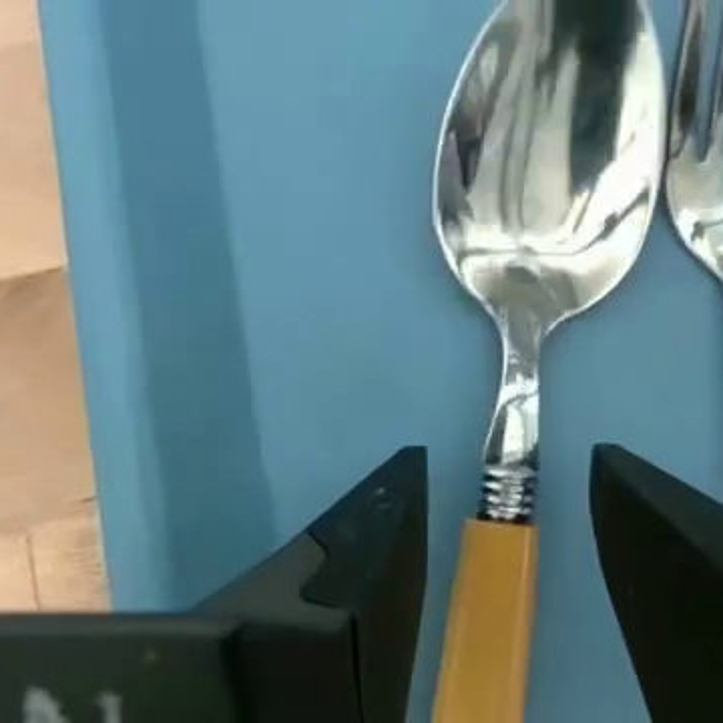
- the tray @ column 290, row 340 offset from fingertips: 4.0 centimetres to the left; 1.8 centimetres up; 2.0 centimetres forward
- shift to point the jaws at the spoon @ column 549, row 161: 0.8 centimetres to the right; 5.0 centimetres up
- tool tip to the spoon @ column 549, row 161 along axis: 2.5 centimetres
